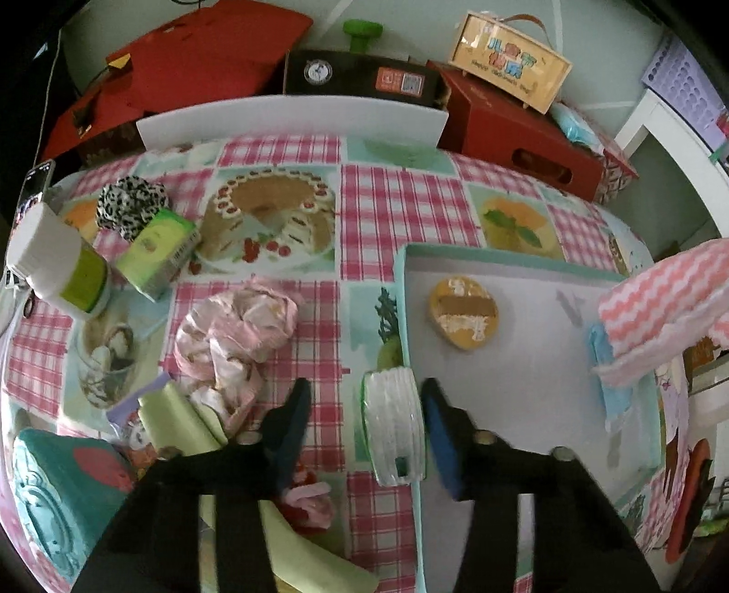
(1) So how far away from us is the shallow teal box at (501, 267) in this picture?
Solution: 20.0cm
(2) Is point (288, 320) nearer to the point the photo was taken from than point (596, 348)? Reply YES or NO.
Solution: YES
(3) Depth of the crumpled pink satin cloth at (233, 333) from the viewer?
Solution: 14.2cm
